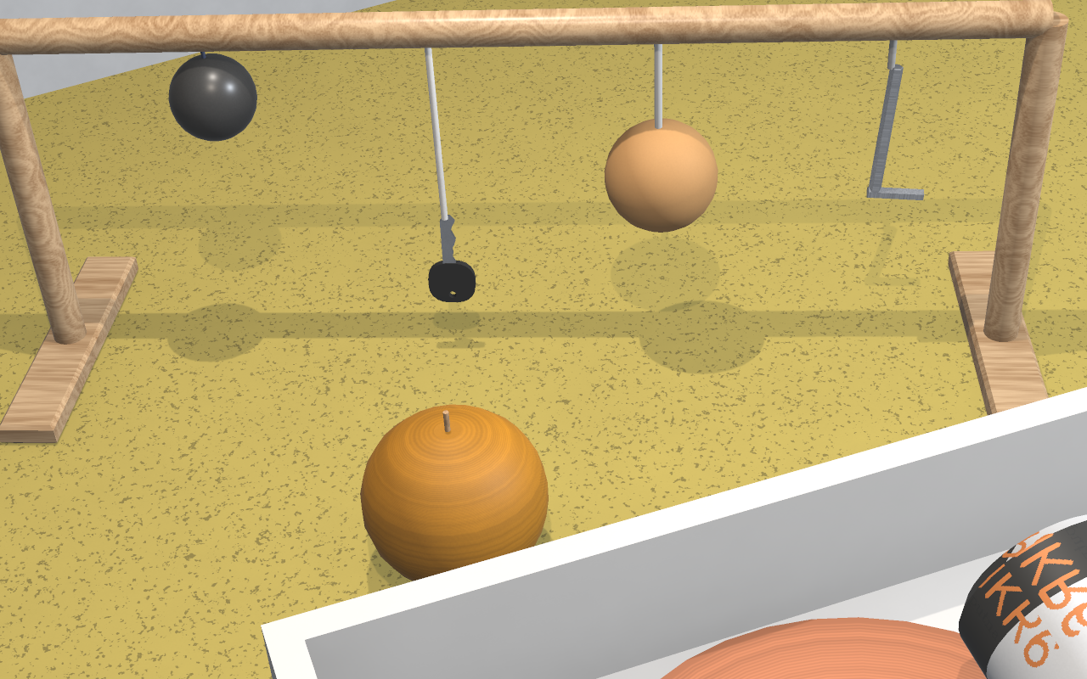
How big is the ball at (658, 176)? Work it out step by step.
Real size: about 5.5 cm
Edge pixels: (620, 215), (700, 135)
Size in the image = sqrt((700 - 620)^2 + (215 - 135)^2) = 113 px
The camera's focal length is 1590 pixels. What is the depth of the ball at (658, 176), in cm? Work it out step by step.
Distance = focal length * real size / size in the image = 1590 * 5.5 / 113 = 77.4 cm
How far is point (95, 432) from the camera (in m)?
0.83
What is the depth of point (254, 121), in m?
1.09
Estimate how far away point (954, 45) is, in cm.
113.6
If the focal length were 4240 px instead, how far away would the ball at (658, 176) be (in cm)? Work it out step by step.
Distance = focal length * real size / size in the image = 4240 * 5.5 / 113 = 206.4 cm
